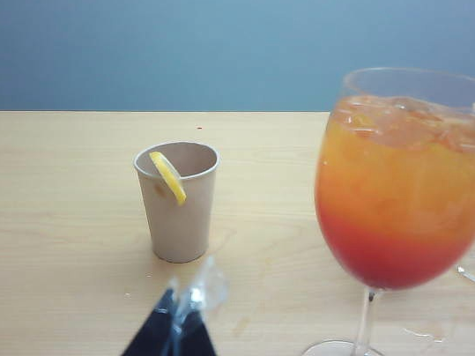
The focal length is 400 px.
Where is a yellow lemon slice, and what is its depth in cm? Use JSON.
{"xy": [167, 177], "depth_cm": 30.2}
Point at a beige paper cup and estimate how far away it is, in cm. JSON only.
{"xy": [179, 216], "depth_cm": 33.8}
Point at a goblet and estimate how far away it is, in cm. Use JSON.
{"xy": [403, 197], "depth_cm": 16.0}
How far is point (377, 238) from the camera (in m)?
0.169
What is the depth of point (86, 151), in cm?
58.5
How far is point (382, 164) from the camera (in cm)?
16.1
